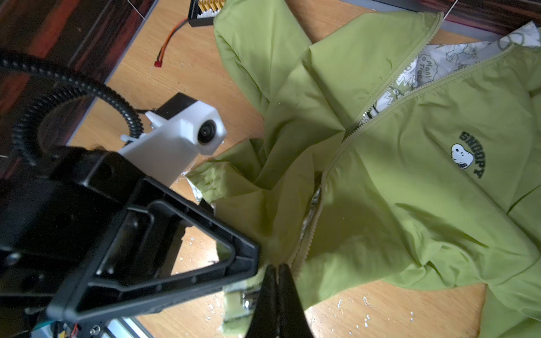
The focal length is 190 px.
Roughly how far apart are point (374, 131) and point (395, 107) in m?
0.044

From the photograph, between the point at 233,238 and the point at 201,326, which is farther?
the point at 201,326

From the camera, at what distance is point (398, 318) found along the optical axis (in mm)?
275

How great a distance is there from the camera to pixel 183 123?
14.4 cm

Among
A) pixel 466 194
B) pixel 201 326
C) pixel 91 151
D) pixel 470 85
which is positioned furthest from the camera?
pixel 201 326

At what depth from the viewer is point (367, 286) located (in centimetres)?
28.9

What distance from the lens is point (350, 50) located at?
0.292 meters

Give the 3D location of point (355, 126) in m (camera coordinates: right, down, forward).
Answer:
(0.128, -0.061, 0.305)

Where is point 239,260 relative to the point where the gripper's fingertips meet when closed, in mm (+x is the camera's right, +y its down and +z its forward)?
(-18, -5, 4)

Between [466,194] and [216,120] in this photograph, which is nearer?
[216,120]

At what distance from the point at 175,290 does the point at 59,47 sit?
646 millimetres

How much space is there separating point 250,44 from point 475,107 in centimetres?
37.4

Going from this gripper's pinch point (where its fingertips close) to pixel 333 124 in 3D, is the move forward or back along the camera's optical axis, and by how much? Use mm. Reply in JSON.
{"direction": "forward", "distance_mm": 170}

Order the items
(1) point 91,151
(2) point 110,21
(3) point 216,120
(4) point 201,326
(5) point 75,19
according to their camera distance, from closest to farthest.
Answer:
(1) point 91,151, (3) point 216,120, (4) point 201,326, (5) point 75,19, (2) point 110,21

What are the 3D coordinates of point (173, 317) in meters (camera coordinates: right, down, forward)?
(-0.183, 0.252, 0.336)

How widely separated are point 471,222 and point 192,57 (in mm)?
572

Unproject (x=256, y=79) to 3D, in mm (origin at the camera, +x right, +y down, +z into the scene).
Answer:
(-38, -163, 373)

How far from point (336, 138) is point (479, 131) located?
0.200 meters

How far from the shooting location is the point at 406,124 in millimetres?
277

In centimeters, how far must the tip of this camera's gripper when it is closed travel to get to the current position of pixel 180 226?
6.8

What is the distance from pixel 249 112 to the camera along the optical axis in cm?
38.1

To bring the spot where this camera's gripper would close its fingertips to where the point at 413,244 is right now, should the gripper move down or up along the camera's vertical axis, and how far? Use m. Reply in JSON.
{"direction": "down", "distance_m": 0.048}

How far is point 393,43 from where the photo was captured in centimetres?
28.0

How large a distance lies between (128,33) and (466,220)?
0.833 m

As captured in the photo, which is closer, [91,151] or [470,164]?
[91,151]

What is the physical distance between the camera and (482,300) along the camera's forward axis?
0.261 m

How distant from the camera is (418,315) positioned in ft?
0.889
